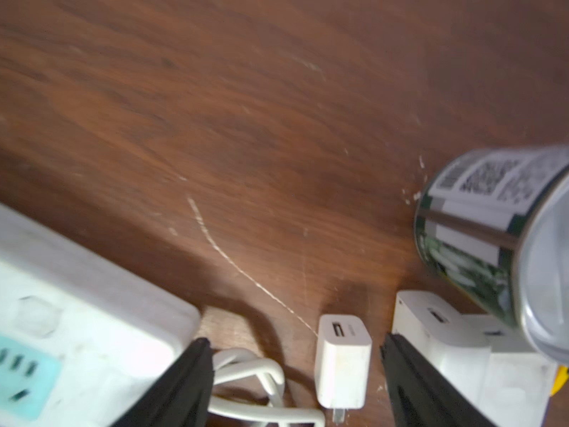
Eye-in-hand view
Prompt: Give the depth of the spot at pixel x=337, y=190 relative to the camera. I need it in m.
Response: 0.131 m

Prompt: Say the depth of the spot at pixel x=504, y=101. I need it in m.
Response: 0.131 m

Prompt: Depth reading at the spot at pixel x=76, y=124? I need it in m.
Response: 0.121 m

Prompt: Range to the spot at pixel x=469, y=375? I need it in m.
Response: 0.100 m

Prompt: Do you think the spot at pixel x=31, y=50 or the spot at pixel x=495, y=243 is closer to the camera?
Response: the spot at pixel x=495, y=243

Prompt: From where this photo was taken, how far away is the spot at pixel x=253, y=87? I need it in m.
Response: 0.121 m

